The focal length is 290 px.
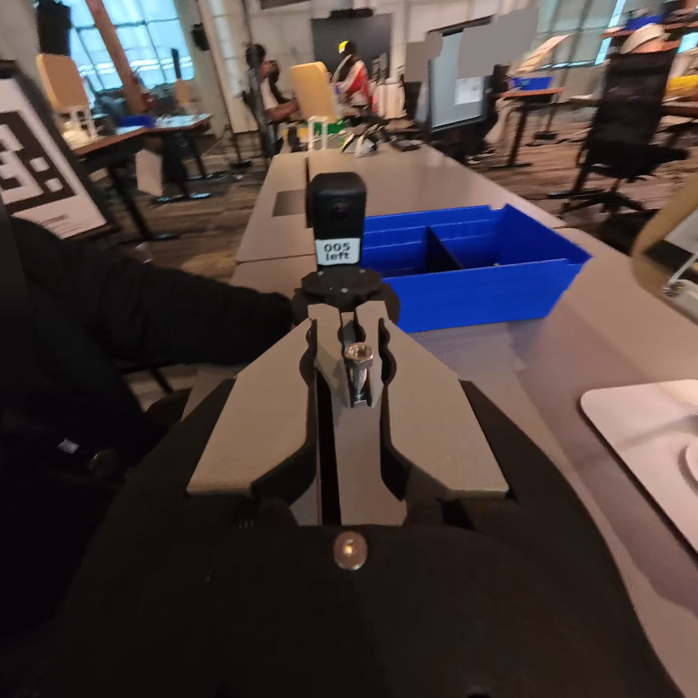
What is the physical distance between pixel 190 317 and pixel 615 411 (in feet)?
1.670

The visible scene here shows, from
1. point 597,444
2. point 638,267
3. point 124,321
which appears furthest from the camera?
point 124,321

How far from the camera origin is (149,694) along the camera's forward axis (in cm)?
3.6

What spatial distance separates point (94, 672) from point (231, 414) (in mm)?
49

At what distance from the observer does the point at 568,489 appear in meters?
0.063

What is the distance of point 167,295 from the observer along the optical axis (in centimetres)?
38.5

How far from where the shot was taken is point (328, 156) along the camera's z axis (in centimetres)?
139.5

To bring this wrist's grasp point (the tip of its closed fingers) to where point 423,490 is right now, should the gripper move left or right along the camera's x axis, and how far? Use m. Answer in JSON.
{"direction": "right", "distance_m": 0.017}

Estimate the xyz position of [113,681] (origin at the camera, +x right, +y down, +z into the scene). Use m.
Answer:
(-0.030, 0.042, 0.037)

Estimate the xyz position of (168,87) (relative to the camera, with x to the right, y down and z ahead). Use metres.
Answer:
(-2.564, -3.715, 4.160)

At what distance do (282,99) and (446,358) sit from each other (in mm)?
4867

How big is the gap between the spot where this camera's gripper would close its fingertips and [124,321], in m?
0.362

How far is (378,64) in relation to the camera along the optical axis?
4.613m

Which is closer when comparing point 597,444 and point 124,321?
point 597,444

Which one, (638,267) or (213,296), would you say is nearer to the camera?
(638,267)

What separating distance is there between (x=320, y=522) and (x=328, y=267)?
0.235 meters

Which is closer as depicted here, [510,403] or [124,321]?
[510,403]

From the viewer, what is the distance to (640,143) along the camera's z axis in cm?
193.6

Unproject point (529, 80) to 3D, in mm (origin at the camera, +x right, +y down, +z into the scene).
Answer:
(2067, -3072, 3347)

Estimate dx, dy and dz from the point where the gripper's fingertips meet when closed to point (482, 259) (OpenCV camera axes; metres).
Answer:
(0.260, -0.159, 0.417)

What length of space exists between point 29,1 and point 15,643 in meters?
6.763

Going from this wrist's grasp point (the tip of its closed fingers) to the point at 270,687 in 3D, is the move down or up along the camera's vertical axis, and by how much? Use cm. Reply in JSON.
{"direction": "down", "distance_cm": 5.7}

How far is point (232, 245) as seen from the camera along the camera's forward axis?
101.18 inches

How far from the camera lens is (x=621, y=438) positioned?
29.2 centimetres

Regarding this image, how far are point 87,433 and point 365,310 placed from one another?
1.152 feet

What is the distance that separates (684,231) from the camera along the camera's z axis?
0.770 ft

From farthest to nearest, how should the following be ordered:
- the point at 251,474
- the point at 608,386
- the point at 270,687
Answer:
the point at 608,386 > the point at 251,474 > the point at 270,687
